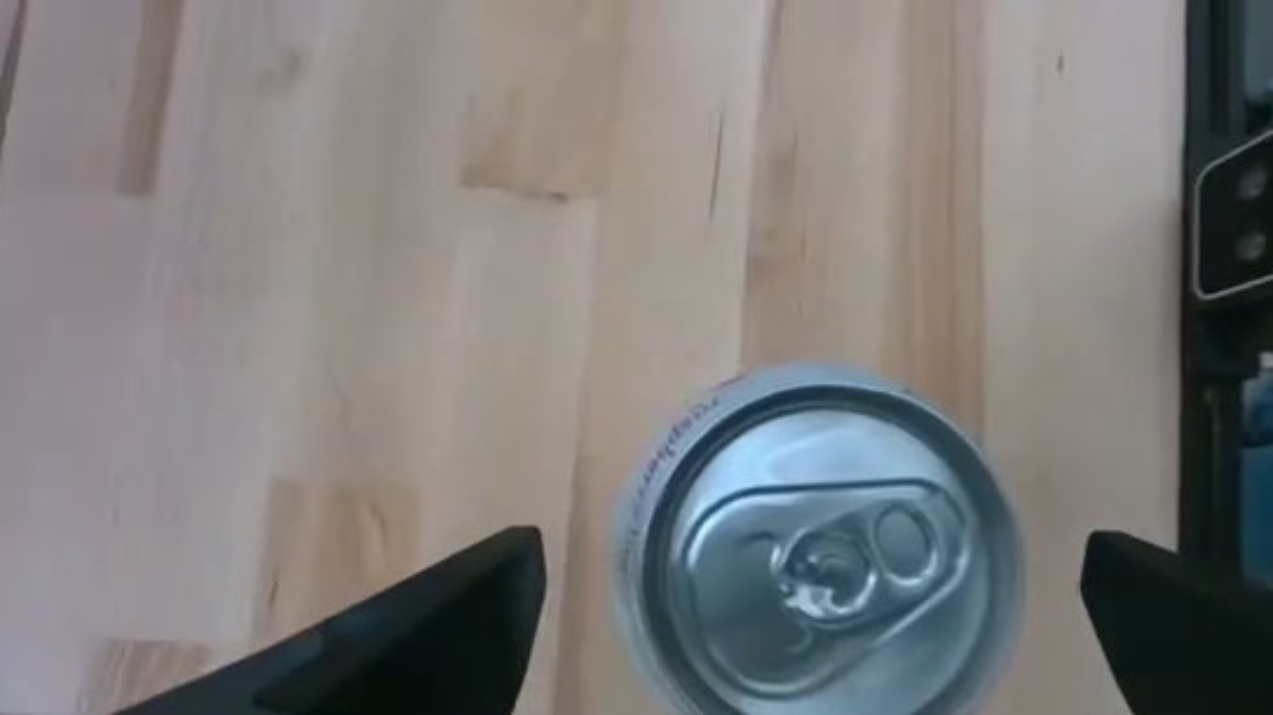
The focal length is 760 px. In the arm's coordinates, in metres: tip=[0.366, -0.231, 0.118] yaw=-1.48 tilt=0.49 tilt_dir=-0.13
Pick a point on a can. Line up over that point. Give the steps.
Can: pixel (817, 556)
Going straight down, the gripper lands at: (817, 561)
Error right in the image ≈ -0.001 m
Error up in the image ≈ 0.000 m
Image right, in the arm's axes = (cos(yaw), sin(yaw)) = (cos(-1.48), sin(-1.48)) = (0.091, -0.996)
Image up, in the arm's axes = (-sin(yaw), cos(yaw)) = (0.996, 0.091)
Move = error right · image right + error up · image up = -0.001 · (0.091, -0.996) + 0.000 · (0.996, 0.091) = (0.000, 0.001) m
Target = tip + move = (0.366, -0.231) + (0.000, 0.001) = (0.366, -0.230) m
Length of the move = √(0.000² + 0.001²) = 0.001 m
Lined up before the move (within 0.02 m)? 0.001 < 0.02, so yes
